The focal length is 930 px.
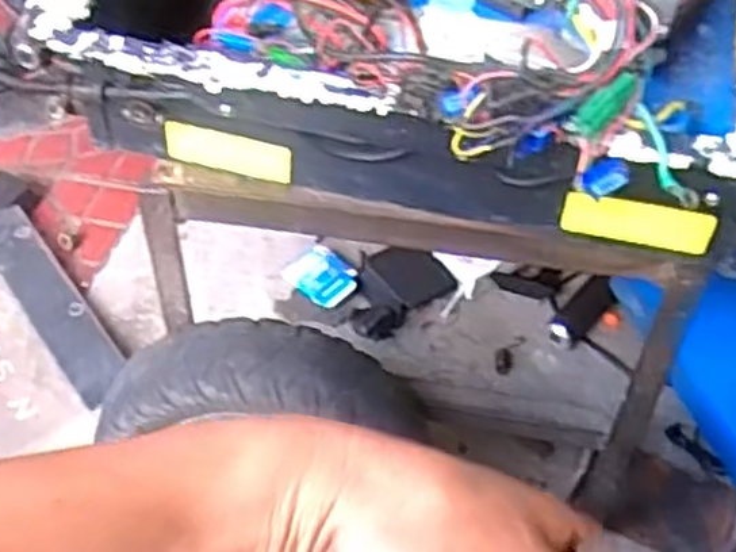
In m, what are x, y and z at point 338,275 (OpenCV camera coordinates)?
(-0.031, -0.001, 1.000)

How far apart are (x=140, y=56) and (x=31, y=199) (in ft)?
2.086

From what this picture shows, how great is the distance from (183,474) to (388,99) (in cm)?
28.9

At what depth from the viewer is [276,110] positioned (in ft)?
1.705

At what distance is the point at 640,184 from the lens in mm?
472

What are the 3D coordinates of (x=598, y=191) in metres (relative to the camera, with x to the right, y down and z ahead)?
(0.113, -0.042, 0.463)

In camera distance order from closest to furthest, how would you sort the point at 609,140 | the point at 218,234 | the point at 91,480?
the point at 91,480
the point at 609,140
the point at 218,234

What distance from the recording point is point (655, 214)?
1.753 feet

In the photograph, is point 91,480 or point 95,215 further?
point 95,215

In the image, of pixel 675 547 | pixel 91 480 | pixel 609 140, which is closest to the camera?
pixel 91 480

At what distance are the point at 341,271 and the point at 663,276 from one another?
1.561ft

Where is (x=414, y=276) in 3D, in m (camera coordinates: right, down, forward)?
(0.050, 0.001, 1.007)

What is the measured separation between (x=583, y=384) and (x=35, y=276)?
0.589m

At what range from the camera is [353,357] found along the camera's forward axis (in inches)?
25.98

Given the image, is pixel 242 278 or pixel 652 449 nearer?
pixel 652 449

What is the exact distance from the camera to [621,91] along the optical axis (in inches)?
17.75

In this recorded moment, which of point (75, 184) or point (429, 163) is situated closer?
point (429, 163)

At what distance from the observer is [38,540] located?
0.225 m

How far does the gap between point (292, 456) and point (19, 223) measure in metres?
0.864

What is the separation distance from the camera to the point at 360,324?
38.26 inches

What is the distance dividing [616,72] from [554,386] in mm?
555

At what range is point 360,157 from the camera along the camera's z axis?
54.4cm

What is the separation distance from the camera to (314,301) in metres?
0.982
